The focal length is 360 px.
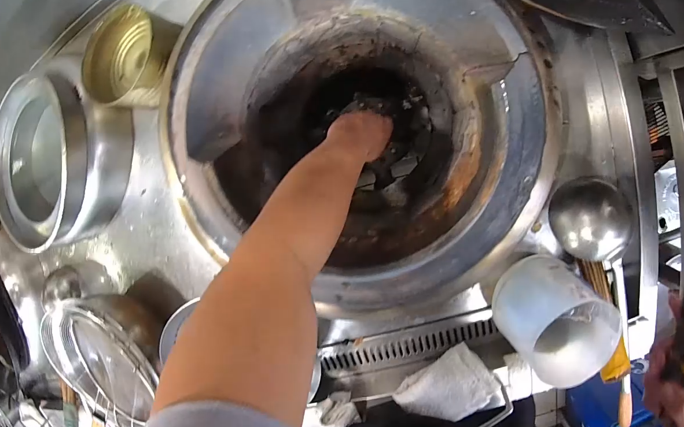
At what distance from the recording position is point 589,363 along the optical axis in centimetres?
38.5

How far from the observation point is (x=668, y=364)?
180 millimetres

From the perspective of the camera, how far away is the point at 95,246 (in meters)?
0.628

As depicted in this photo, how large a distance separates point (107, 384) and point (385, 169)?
28.13 inches

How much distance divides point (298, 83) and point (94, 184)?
15.93 inches

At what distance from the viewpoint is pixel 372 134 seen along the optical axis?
46.4cm

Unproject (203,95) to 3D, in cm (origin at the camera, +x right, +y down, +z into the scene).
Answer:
(-17.0, -14.6, 39.4)

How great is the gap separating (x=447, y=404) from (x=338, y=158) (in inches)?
15.25

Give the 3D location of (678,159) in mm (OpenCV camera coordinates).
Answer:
(460, -96, 325)

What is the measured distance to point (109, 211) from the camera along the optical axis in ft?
1.866

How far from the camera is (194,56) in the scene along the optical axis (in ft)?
1.225

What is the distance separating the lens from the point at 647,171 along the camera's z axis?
38.9 cm

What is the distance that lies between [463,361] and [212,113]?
0.494m

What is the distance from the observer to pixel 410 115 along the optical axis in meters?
0.723

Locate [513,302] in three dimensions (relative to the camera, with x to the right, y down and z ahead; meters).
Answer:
(0.226, 0.115, 0.419)

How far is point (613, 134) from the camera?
434 mm
